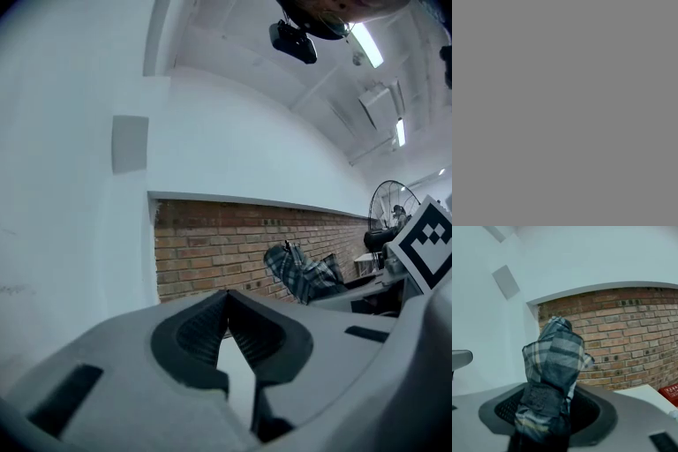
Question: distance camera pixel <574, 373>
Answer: About 3.1 inches.

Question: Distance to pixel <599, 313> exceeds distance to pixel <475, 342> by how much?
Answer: About 14.8 inches.

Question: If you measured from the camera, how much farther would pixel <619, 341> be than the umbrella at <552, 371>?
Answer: About 23.1 inches.

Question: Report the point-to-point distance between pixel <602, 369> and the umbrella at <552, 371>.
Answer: About 27.9 inches.

